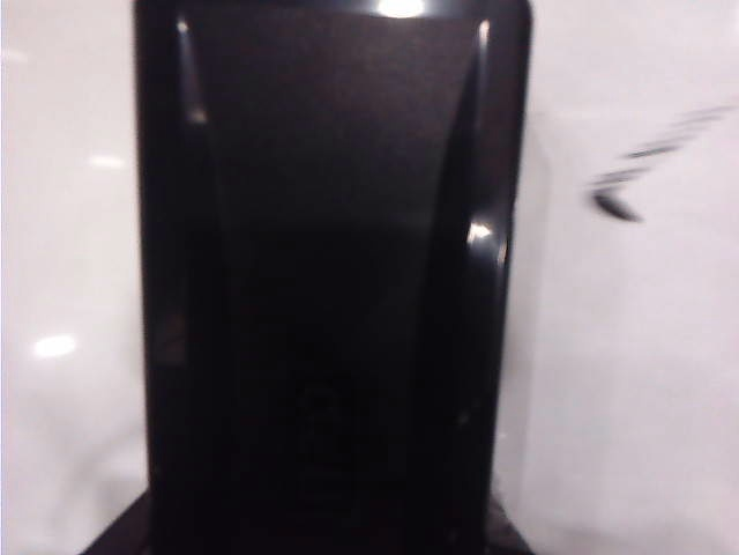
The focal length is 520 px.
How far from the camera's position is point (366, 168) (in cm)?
7.2

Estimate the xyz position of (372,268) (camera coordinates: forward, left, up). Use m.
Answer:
(0.075, 0.001, 0.001)

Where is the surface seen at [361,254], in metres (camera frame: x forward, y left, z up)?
(0.075, 0.002, 0.003)

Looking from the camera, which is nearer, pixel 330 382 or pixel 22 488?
pixel 330 382

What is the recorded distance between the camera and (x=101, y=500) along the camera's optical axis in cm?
14.4

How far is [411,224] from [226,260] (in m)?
0.026

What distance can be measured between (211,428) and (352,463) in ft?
0.071

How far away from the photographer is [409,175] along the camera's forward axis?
0.073 metres

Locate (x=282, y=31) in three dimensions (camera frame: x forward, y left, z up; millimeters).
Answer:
(69, 12, 32)

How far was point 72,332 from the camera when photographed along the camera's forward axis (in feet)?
0.443

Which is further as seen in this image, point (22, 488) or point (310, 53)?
point (22, 488)

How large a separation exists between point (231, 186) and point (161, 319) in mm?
21

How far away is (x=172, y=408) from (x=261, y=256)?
0.086 ft

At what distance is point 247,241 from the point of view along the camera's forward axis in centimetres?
7.3

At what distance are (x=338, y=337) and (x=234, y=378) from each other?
16 mm

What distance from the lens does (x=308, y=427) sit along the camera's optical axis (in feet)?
0.259

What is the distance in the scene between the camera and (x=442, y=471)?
0.080 metres

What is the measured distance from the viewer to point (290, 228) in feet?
0.241

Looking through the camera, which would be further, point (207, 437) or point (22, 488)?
point (22, 488)

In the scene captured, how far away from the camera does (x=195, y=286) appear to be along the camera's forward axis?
7.4cm
